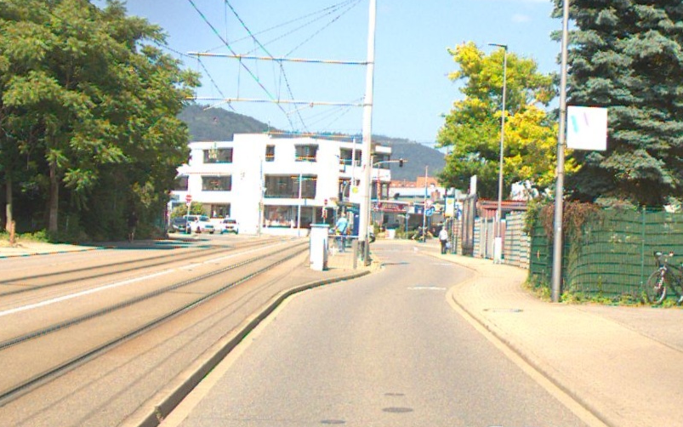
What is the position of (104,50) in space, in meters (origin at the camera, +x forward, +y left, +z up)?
(61.30, 10.52, 6.87)

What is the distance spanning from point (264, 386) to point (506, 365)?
11.3 feet

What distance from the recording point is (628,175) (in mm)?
35259

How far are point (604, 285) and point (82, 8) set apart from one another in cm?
4480

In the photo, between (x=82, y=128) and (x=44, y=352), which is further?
(x=82, y=128)

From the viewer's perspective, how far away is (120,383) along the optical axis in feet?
39.2

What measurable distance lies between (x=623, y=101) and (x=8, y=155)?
1523 inches

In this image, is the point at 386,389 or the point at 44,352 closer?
the point at 386,389

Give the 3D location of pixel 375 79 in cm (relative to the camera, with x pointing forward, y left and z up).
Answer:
(5282, -130, 490)

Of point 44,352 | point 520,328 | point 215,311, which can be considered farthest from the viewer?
point 215,311

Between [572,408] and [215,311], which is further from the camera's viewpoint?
[215,311]

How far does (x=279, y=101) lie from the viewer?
53189 mm

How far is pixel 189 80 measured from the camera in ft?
219

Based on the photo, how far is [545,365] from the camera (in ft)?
49.1

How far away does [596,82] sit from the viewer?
34.1m

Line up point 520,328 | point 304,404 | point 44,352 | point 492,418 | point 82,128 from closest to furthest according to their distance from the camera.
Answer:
point 492,418 < point 304,404 < point 44,352 < point 520,328 < point 82,128

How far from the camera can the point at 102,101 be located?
206ft

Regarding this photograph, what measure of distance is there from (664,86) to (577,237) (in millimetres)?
8258

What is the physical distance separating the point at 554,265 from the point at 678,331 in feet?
23.5

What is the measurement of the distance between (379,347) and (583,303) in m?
10.1

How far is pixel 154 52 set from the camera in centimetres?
6634

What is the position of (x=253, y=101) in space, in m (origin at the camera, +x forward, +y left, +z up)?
(53.28, 3.39, 4.14)

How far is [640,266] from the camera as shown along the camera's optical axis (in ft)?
89.9
